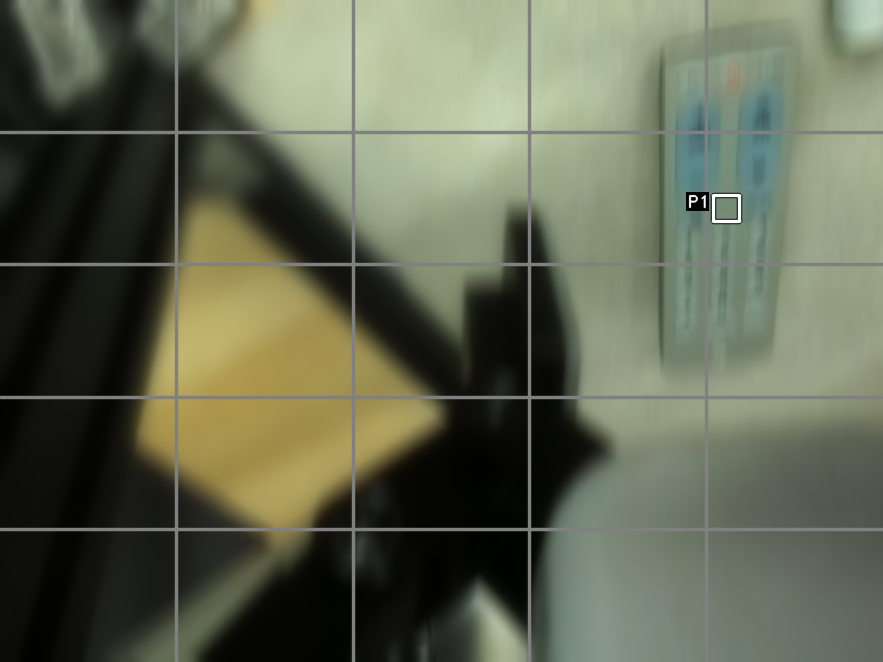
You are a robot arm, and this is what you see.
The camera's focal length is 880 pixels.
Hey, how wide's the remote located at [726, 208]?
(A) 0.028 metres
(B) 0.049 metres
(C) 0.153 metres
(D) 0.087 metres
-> (B)
